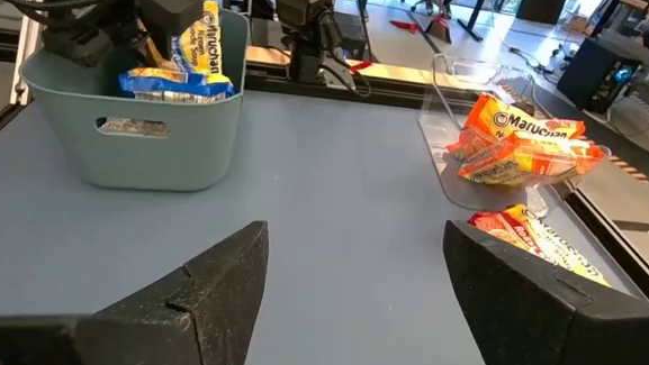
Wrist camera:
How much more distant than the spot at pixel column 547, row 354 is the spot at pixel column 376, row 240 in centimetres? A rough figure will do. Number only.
32

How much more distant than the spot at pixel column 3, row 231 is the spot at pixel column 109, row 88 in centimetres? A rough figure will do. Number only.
13

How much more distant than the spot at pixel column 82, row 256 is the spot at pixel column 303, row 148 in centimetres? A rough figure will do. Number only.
18

